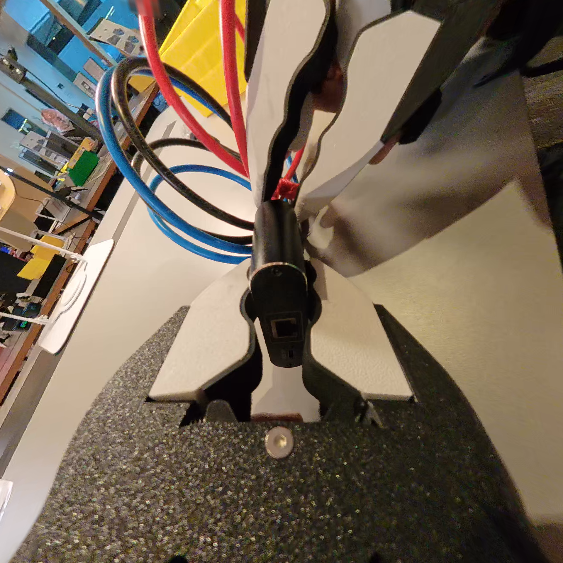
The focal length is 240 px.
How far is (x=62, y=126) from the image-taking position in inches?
112.08

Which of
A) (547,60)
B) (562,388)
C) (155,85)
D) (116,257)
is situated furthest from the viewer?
(155,85)

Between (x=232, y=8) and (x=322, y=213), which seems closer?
(x=232, y=8)

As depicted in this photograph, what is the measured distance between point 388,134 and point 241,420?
0.180m

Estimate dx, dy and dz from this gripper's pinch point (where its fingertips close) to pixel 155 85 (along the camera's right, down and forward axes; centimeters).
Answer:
(-97.8, -151.5, 169.2)

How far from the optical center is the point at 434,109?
0.409ft

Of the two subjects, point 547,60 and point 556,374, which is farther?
point 547,60

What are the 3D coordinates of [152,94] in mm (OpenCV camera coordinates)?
(-978, -1421, 1793)

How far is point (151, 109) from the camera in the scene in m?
1.952

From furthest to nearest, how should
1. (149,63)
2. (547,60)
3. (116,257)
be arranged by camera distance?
(116,257) > (547,60) > (149,63)

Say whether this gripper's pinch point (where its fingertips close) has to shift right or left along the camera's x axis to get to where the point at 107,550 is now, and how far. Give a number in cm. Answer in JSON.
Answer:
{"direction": "left", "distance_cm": 2.7}

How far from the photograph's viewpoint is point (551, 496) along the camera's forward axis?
82 mm

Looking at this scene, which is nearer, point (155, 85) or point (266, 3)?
point (266, 3)

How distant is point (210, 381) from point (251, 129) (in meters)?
0.112

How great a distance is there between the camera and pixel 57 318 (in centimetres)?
46.8

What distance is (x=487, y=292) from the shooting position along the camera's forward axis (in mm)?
115

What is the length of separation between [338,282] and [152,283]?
28.7 centimetres

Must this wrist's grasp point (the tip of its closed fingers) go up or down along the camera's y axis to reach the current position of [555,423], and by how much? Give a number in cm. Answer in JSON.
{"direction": "down", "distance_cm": 6.3}

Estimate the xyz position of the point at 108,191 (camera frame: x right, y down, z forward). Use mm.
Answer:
(-1197, -622, 1630)

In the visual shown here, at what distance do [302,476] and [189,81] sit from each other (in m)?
0.192

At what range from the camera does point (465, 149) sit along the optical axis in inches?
5.81

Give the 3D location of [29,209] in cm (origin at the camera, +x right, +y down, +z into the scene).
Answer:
(-169.3, -48.5, 158.5)

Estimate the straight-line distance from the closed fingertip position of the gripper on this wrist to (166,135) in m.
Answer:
0.605

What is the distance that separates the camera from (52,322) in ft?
1.539

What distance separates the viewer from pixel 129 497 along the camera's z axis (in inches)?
1.66

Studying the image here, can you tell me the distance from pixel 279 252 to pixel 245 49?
95 mm
